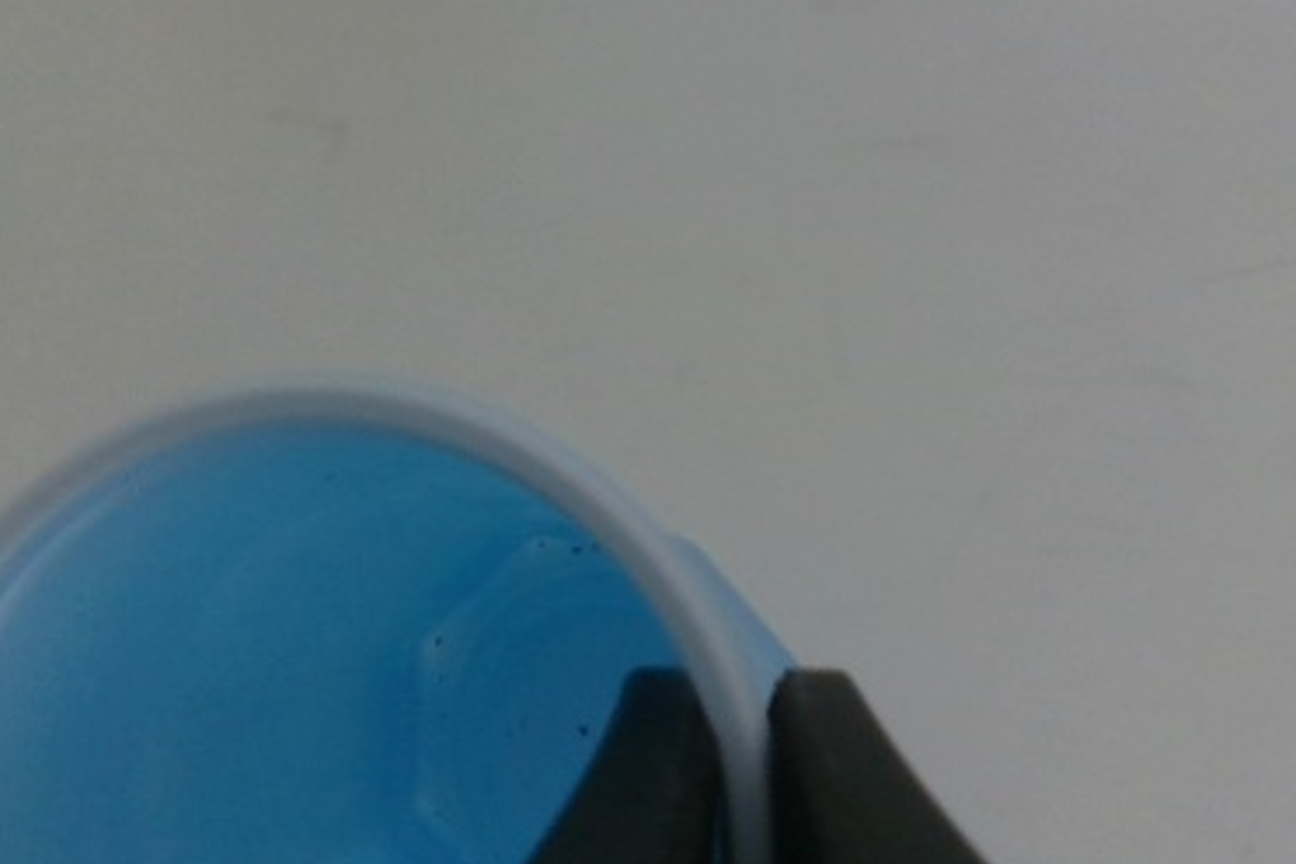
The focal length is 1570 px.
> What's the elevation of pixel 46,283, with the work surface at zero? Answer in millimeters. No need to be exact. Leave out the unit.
24
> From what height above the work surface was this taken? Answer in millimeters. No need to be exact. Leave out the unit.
299
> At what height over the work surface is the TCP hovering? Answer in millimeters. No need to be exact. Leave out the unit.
178
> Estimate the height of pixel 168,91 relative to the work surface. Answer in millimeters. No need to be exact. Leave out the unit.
26
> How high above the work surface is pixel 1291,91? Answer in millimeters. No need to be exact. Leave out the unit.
0
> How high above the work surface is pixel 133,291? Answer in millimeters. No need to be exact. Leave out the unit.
22
